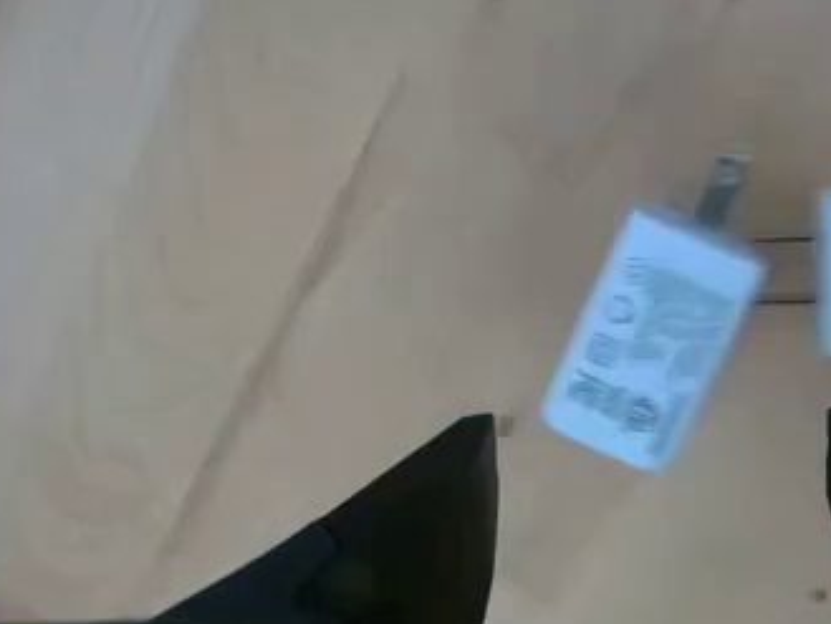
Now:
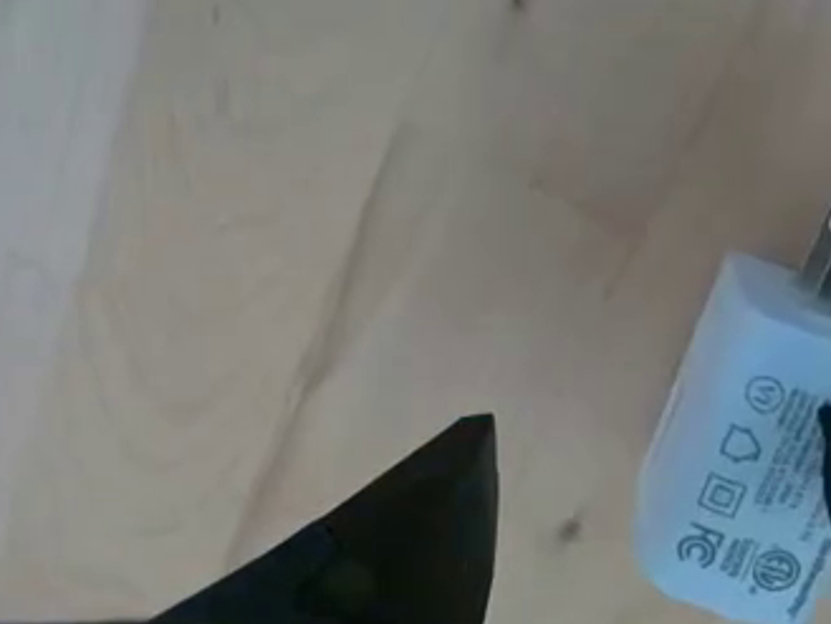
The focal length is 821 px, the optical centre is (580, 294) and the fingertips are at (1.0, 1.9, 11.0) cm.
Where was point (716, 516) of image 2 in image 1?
[598, 367]
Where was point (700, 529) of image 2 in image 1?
[585, 376]
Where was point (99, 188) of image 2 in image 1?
[151, 116]
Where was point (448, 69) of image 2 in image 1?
[438, 41]
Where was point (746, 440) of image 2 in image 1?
[624, 307]
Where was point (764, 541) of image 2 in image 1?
[634, 390]
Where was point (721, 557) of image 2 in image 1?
[600, 401]
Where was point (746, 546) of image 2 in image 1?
[620, 393]
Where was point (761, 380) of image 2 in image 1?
[635, 260]
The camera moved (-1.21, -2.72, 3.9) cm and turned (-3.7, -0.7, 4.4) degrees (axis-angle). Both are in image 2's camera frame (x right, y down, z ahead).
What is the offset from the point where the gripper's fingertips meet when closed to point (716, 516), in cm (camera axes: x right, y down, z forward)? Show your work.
Match in image 1: (598, 367)
Lens distortion: small
With the camera's turn undone = (598, 367) rotated by (3.7, 0.7, -4.4) degrees = (611, 312)
Disparity in y = 312 - 516 = -204 px
Pixels from centre = 312 - 294 = 18 px
Depth = (focal length * move down - pixels from centre * move ahead) / disparity = (821 * (-2.72) - 18 * 3.9) / (-204) = (-2233.12 - 70.2) / (-204) = -2303.32 / (-204) = 11.3 cm
Right of the camera = (x - centre x) * depth / focal length = (716 - 580) * 11.3 / 821 = 1.9 cm
Down from the camera = (y - centre y) * depth / focal length = (516 - 294) * 11.3 / 821 = 3.1 cm
From the fingertips = (right, down, depth) - fingertips = (1.9, 3.1, 11.3) - (1.0, 1.9, 11.0) = (0.9, 1.2, 0.3) cm
Between the fingers? maybe
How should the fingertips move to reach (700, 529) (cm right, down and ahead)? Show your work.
Match in image 1: (585, 376)
Lens distortion: small
With the camera's turn undone = (585, 376) rotated by (3.7, 0.7, -4.4) degrees = (599, 322)
Disparity in y = 322 - 529 = -207 px
Pixels from centre = 322 - 294 = 28 px
Depth = (focal length * move down - pixels from centre * move ahead) / disparity = (821 * (-2.72) - 28 * 3.9) / (-207) = (-2233.12 - 109.2) / (-207) = -2342.32 / (-207) = 11.3 cm
Right of the camera = (x - centre x) * depth / focal length = (700 - 580) * 11.3 / 821 = 1.7 cm
Down from the camera = (y - centre y) * depth / focal length = (529 - 294) * 11.3 / 821 = 3.2 cm
From the fingertips = (right, down, depth) - fingertips = (1.7, 3.2, 11.3) - (1.0, 1.9, 11.0) = (0.7, 1.3, 0.3) cm
Between the fingers? maybe
